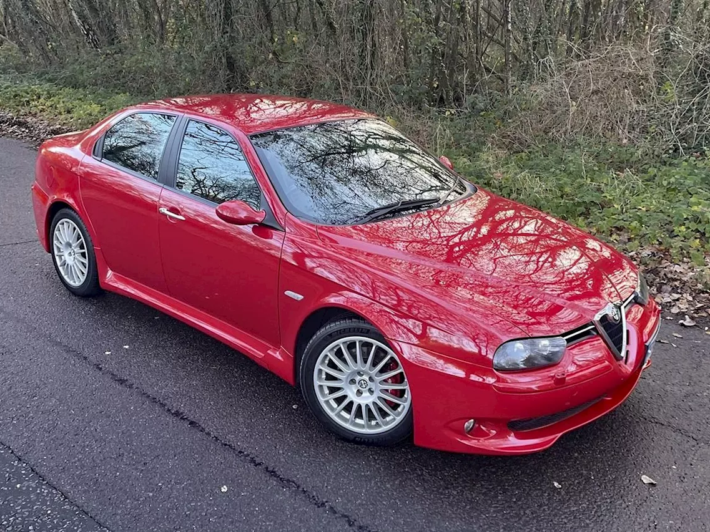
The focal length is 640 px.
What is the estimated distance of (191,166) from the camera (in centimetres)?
393

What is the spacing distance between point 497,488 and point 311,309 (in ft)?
4.01

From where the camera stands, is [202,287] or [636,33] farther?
[636,33]

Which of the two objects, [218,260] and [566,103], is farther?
[566,103]

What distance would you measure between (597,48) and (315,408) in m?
7.40

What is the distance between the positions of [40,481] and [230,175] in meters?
1.88

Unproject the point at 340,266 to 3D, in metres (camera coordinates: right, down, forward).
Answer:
(-0.08, 0.00, 3.17)

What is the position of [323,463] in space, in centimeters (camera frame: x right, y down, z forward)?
(-15, 96, 310)

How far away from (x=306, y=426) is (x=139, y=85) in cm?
1114

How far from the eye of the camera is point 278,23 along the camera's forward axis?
11.1 m

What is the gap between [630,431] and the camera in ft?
11.1

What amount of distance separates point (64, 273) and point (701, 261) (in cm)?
507

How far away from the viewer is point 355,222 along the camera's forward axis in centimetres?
349

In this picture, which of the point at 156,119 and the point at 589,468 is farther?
the point at 156,119

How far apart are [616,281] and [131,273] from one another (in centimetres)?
305

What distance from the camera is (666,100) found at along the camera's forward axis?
7.82 metres

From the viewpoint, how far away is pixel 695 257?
17.4 ft

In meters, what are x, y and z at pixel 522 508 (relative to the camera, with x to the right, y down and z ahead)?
(0.74, 1.07, 2.84)

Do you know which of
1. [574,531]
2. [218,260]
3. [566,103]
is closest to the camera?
[574,531]

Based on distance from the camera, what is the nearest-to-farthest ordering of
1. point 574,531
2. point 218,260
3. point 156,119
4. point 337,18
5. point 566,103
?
point 574,531
point 218,260
point 156,119
point 566,103
point 337,18

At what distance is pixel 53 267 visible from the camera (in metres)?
5.37

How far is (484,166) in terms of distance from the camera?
755 cm

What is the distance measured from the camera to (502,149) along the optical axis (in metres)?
8.26
